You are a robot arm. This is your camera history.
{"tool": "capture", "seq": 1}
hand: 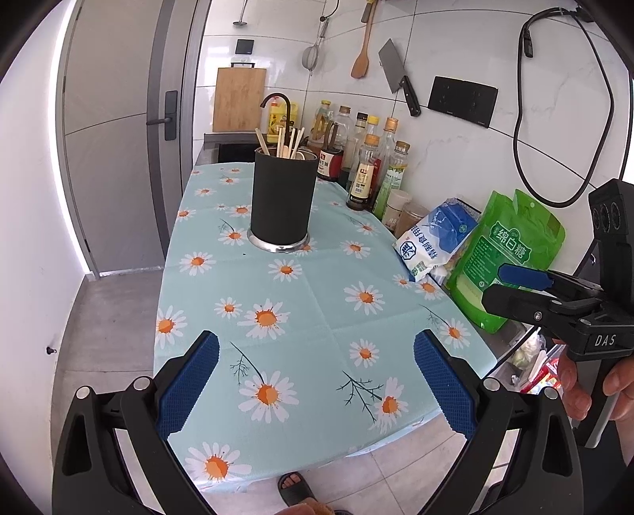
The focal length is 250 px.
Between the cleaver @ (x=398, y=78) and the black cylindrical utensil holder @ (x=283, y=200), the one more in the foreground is the black cylindrical utensil holder.
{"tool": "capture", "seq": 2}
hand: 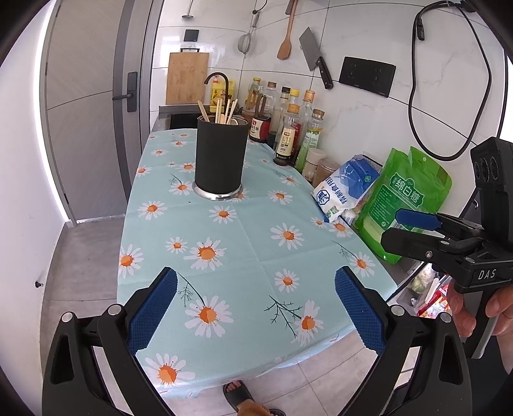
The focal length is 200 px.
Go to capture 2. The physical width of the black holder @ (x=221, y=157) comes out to 10.3 cm.
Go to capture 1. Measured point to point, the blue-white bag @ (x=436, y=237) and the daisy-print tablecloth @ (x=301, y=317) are 29.9 cm apart.
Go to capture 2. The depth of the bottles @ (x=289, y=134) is 56.2 cm.
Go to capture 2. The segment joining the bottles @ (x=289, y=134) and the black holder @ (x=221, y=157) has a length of 28.4 cm.
